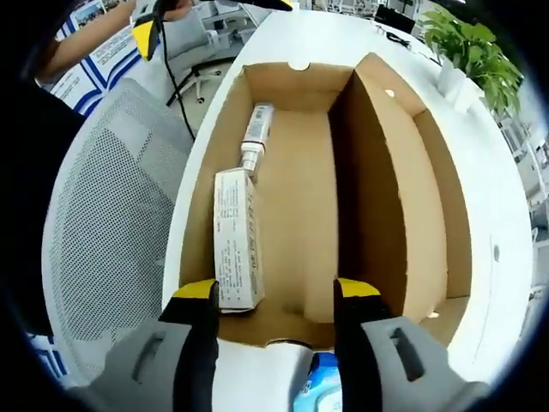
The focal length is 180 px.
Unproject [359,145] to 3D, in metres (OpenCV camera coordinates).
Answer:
(0.096, -0.066, 0.183)

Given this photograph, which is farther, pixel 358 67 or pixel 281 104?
pixel 281 104

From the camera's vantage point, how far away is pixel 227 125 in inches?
6.88

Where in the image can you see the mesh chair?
[111, 223]

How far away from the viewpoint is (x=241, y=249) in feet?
0.443

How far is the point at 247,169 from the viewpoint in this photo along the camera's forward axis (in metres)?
0.207

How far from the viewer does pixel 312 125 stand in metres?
0.250

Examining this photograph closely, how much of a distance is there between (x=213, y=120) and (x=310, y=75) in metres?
0.178

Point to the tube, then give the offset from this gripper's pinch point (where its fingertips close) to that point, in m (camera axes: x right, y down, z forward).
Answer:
[254,137], offset (-0.037, -0.135, 0.084)

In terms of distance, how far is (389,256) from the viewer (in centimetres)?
11.4

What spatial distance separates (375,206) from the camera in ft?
0.483

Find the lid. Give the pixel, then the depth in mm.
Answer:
(429, 197), 150 mm

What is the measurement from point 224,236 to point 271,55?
48.0 cm

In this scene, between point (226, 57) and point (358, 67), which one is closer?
point (358, 67)

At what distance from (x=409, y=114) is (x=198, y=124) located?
152.6cm

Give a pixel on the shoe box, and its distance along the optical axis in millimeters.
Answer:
(300,197), 211 millimeters

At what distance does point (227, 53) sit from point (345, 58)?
2063mm

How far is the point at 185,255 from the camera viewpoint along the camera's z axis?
0.379 feet

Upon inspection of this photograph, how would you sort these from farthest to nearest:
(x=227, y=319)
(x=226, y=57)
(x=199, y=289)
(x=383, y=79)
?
(x=226, y=57)
(x=383, y=79)
(x=227, y=319)
(x=199, y=289)

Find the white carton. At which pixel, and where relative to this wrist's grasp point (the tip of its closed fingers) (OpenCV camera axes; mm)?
[236, 239], offset (-42, -26, 10)

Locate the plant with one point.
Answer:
(472, 48)

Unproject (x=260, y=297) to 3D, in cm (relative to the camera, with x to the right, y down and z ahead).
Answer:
(-1.4, 8.6, 14.9)

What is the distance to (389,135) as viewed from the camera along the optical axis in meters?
0.134
